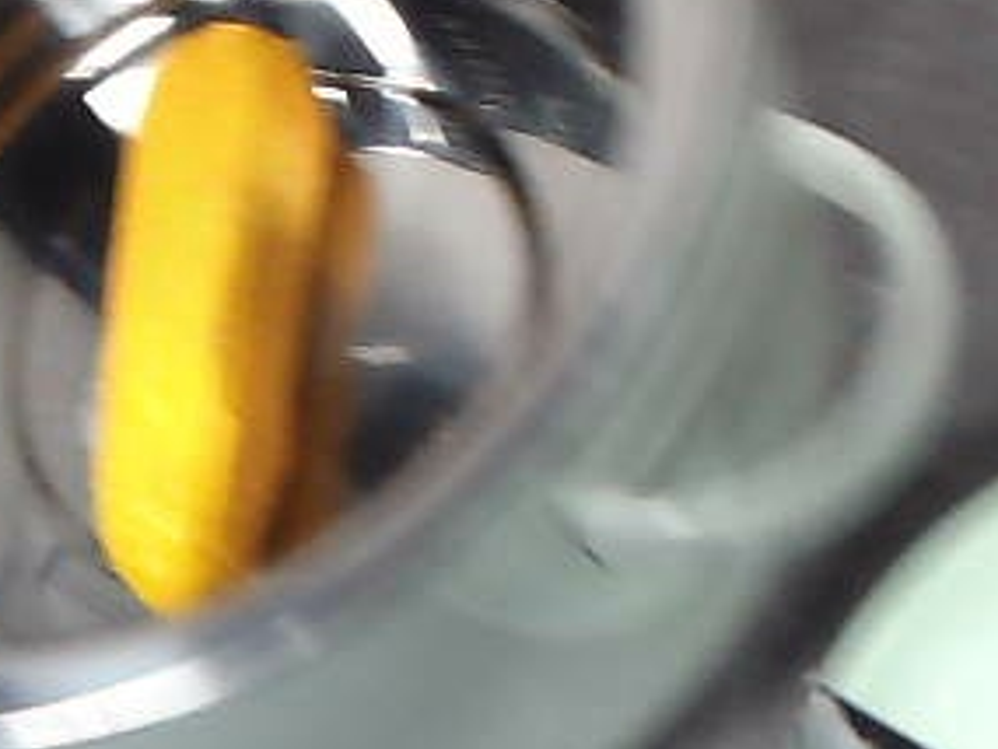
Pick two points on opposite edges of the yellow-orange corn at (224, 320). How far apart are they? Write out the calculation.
Actual span ≈ 4.8 cm
Edge pixels: (103, 305), (319, 333)
Span in pixels = √((319 - 103)² + (333 - 305)²) = 218 px
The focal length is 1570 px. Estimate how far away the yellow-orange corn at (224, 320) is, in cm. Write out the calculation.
Distance = focal length × actual span / span in pixels = 1570 × 4.8 / 218 = 34.6 cm
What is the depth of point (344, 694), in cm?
23.9
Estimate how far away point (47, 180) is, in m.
0.391
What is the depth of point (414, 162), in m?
0.397
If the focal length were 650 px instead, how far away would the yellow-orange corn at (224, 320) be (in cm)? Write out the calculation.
Distance = focal length × actual span / span in pixels = 650 × 4.8 / 218 = 14.3 cm
